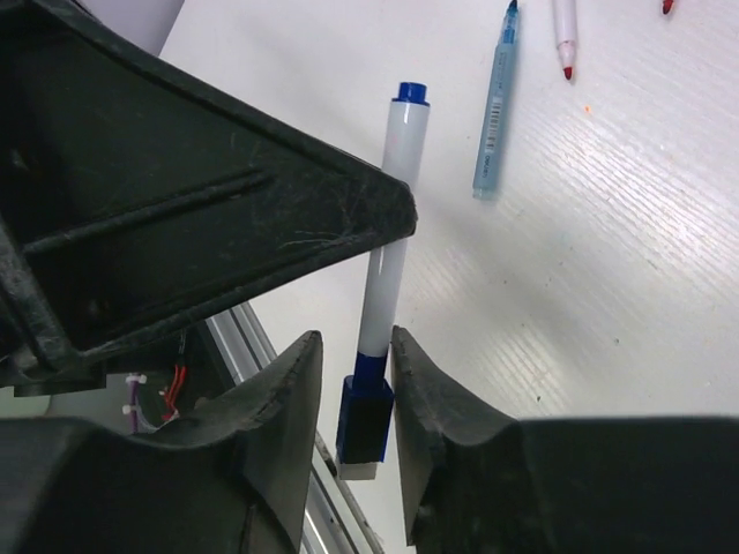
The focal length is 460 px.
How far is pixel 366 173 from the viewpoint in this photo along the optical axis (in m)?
0.109

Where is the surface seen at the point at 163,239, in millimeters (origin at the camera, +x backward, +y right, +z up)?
(-99, -45, 9)

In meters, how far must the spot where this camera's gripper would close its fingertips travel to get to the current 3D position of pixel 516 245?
0.119

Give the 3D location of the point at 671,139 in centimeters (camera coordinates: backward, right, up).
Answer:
(-19.1, 12.7, 6.0)

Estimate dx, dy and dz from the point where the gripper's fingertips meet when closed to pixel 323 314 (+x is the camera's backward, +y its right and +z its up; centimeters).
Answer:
(-16.1, -2.7, -0.4)

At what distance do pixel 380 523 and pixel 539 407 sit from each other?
12.3cm

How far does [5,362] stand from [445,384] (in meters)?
0.090

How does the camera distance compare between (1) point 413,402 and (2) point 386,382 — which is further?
(2) point 386,382

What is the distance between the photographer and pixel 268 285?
0.104 metres

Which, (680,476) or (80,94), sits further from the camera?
(80,94)

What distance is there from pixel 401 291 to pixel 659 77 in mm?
163

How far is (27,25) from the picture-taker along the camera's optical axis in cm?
8.3

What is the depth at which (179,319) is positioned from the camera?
0.097 metres

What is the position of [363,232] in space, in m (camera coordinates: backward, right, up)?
(-0.112, -0.002, 0.012)

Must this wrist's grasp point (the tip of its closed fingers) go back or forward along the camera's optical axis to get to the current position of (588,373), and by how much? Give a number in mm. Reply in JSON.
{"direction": "forward", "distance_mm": 56}

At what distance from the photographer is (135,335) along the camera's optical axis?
93mm

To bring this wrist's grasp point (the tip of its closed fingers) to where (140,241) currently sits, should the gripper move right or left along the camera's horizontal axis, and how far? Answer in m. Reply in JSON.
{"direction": "left", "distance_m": 0.044}

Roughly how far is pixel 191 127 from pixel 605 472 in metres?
0.097

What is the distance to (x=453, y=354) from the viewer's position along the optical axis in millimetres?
248

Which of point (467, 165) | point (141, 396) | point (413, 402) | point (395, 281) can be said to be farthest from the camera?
point (141, 396)

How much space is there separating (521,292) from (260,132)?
166 millimetres

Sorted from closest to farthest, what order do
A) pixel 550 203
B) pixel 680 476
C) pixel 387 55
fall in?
pixel 680 476 < pixel 550 203 < pixel 387 55

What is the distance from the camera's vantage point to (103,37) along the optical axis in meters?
0.085

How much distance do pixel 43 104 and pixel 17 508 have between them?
0.283ft

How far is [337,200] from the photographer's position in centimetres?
10.8

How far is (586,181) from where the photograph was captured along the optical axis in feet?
0.695

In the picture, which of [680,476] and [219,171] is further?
[219,171]
